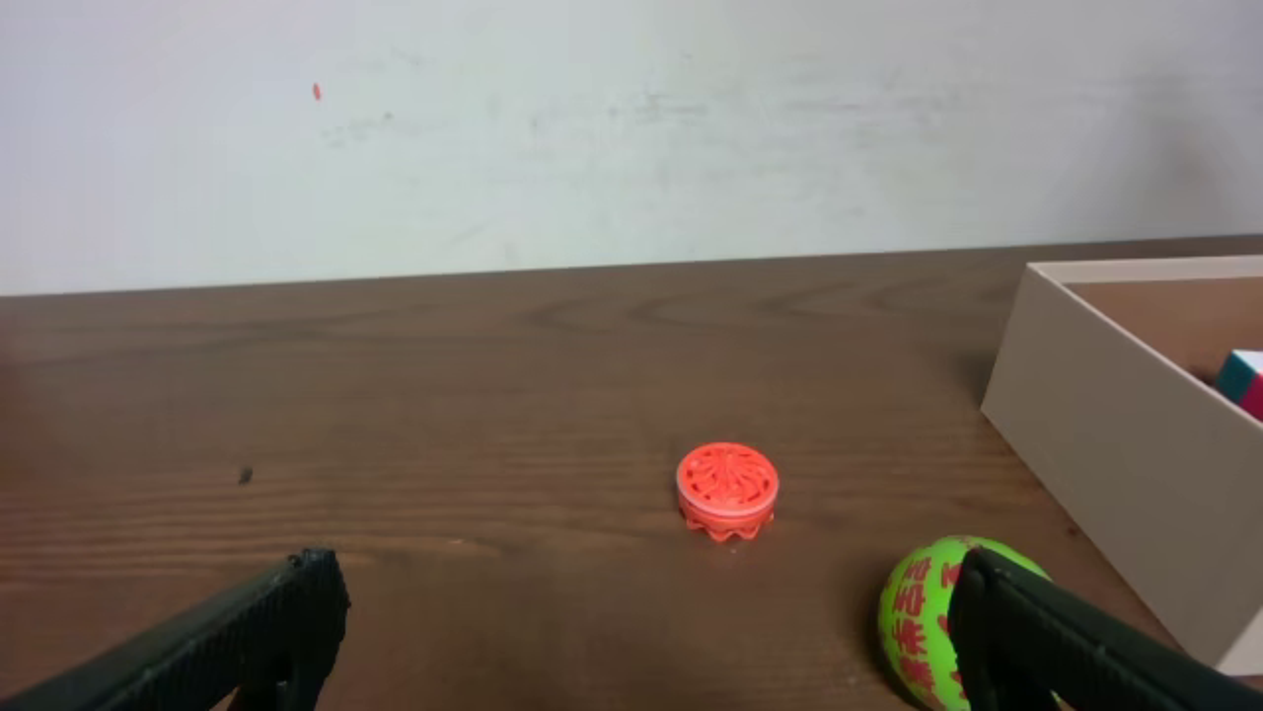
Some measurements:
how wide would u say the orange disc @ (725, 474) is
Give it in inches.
Looks like 1.9 inches.

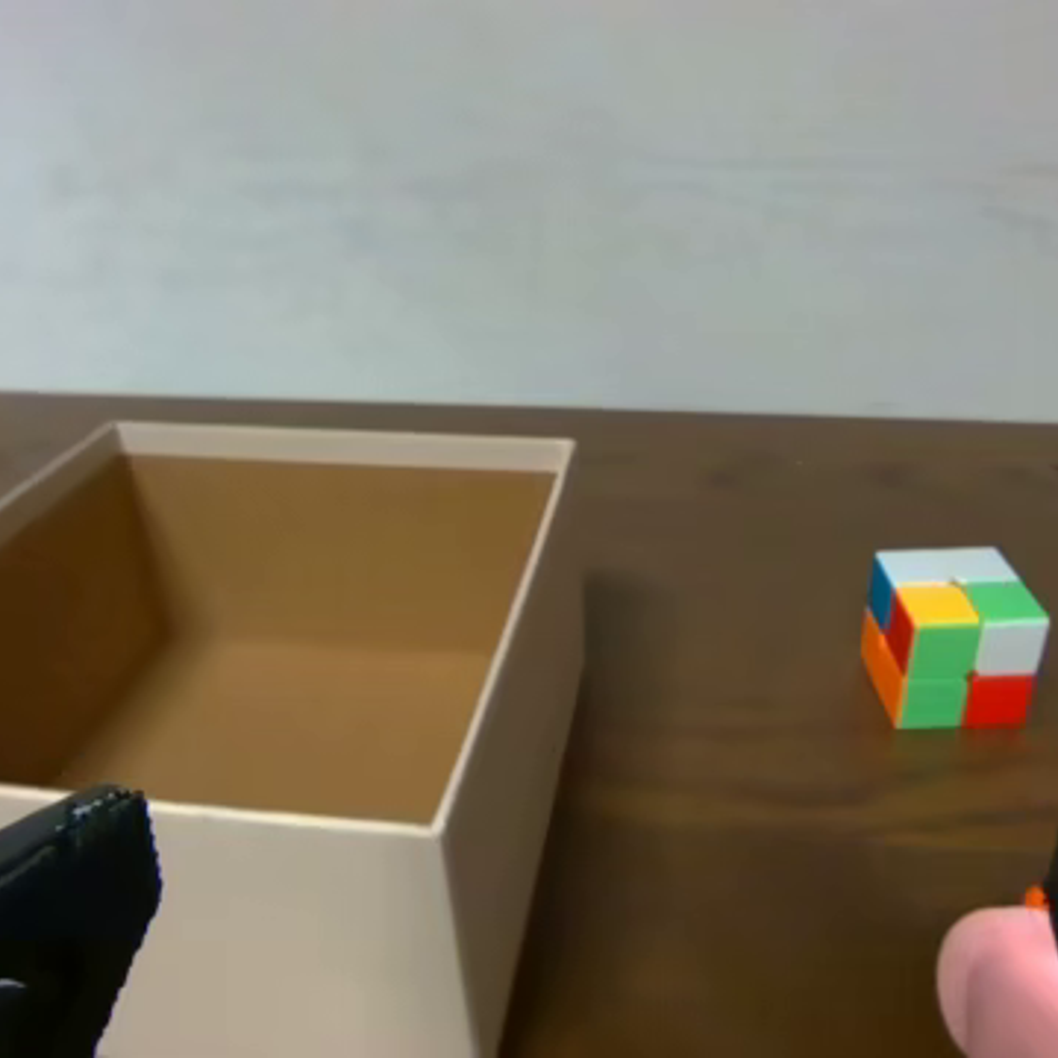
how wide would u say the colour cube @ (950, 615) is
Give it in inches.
Looks like 2.5 inches.

